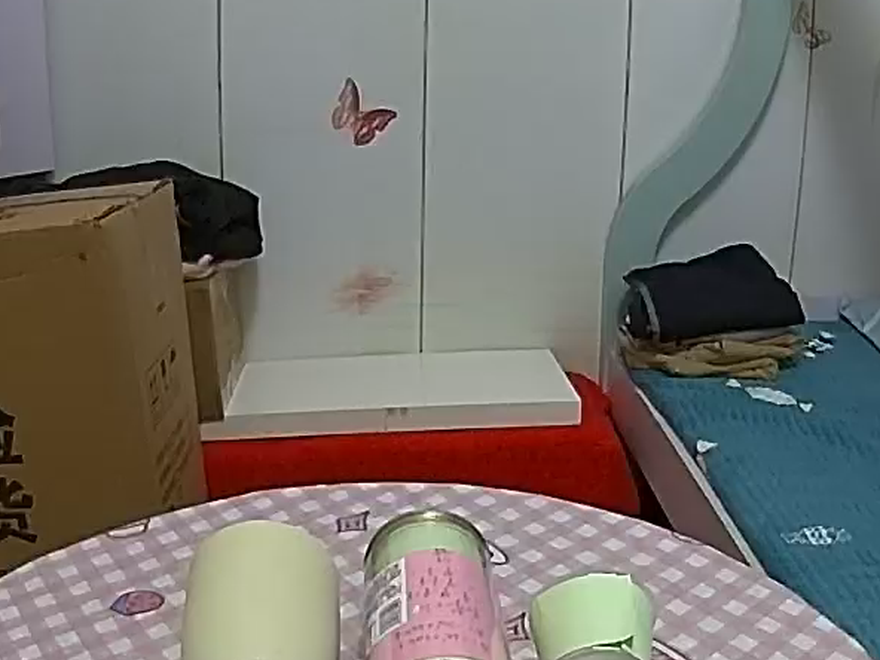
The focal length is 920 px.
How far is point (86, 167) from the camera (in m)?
1.664
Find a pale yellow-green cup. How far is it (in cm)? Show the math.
Position in the image: (587, 628)
Opposite edges: (535, 644), (651, 644)
Span in the image = 651 - 535 = 116 px
Actual span ≈ 5.4 cm
Depth = focal length * actual span / span in the image = 920 * 5.4 / 116 = 42.8 cm
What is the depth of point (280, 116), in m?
1.658
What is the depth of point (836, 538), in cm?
110.8
